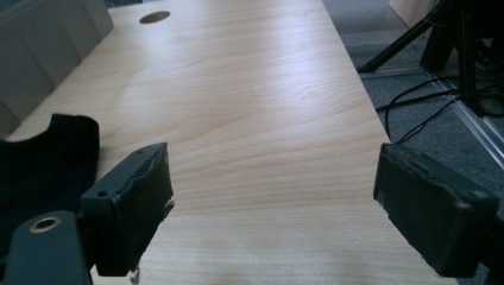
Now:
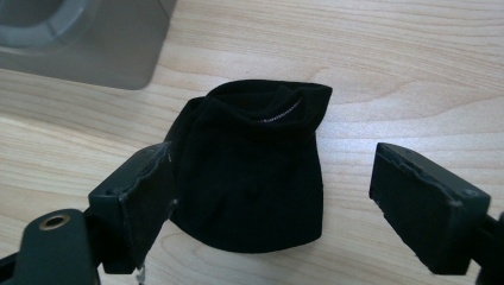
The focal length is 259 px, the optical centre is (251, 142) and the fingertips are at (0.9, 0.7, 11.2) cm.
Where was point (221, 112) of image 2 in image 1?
out of view
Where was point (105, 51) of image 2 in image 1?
out of view
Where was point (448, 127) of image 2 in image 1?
[210, 141]
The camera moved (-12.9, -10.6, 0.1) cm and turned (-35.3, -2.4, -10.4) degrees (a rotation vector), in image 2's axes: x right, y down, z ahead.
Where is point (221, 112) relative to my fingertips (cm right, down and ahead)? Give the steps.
In image 1: out of view, so can't triangulate
Depth ≈ 13.4 cm
Right of the camera = (x − centre x) × depth / focal length = (221 − 251) × 13.4 / 259 = -1.6 cm
Down from the camera = (y − centre y) × depth / focal length = (112 − 142) × 13.4 / 259 = -1.6 cm
From the fingertips = (right, down, depth) − fingertips = (-1.6, -1.6, 13.4) − (0.9, 0.7, 11.2) = (-2.5, -2.3, 2.2) cm
Would the fingertips close on that exact spot? no
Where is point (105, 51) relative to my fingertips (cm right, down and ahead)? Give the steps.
In image 1: out of view, so can't triangulate
Depth ≈ 12.8 cm
Right of the camera = (x − centre x) × depth / focal length = (105 − 251) × 12.8 / 259 = -7.2 cm
Down from the camera = (y − centre y) × depth / focal length = (51 − 142) × 12.8 / 259 = -4.5 cm
From the fingertips = (right, down, depth) − fingertips = (-7.2, -4.5, 12.8) − (0.9, 0.7, 11.2) = (-8.1, -5.2, 1.6) cm
Would the fingertips close on that exact spot? no
